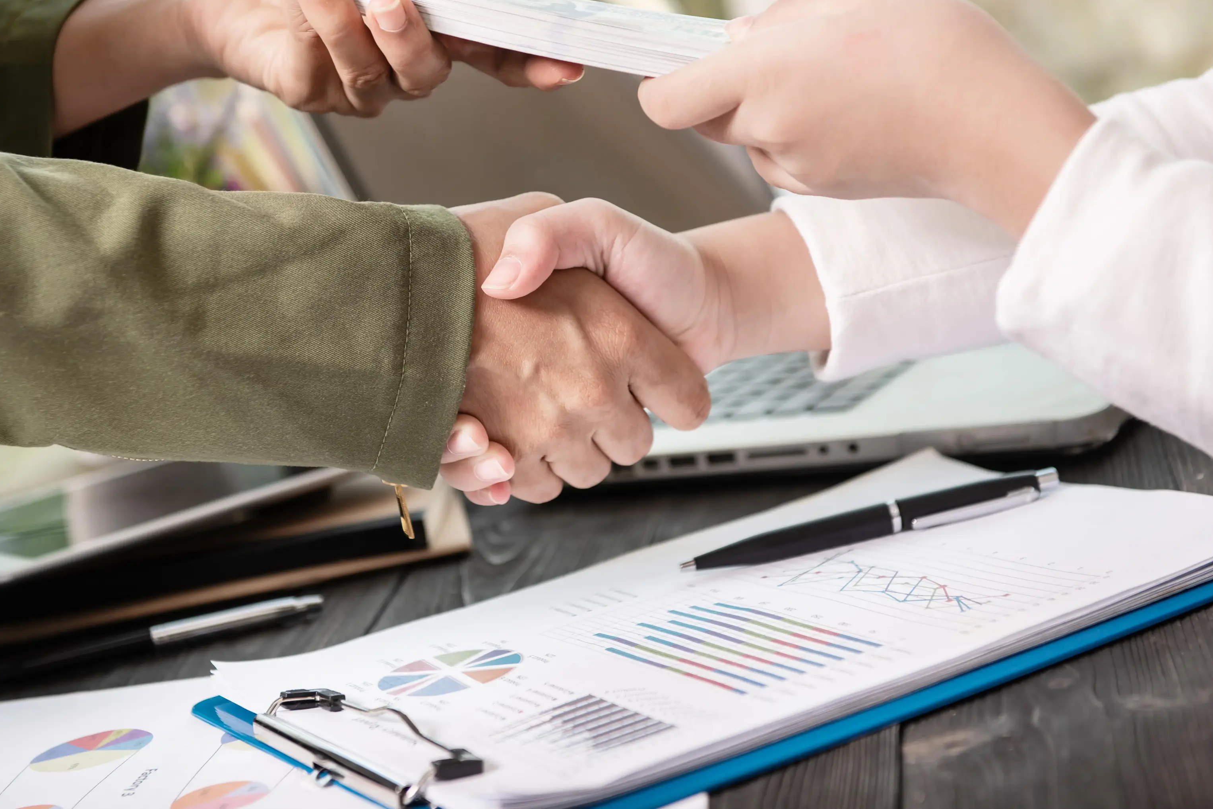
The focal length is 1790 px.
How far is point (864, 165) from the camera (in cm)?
53.6
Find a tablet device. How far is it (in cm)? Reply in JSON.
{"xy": [91, 516], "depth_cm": 74.9}
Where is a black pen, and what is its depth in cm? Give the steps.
Location: (884, 519)
Opposite edges: (683, 568), (1055, 479)
Size in the image = √((1055 - 683)² + (568 - 479)²) = 382 px
Actual size ≈ 13.1 cm
Depth = focal length × actual size / size in the image = 1790 × 13.1 / 382 = 61.4 cm
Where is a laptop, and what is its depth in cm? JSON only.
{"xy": [675, 195], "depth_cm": 93.3}
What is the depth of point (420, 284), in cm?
57.8
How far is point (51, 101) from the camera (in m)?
0.738
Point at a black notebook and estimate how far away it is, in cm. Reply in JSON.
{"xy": [213, 556], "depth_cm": 69.2}
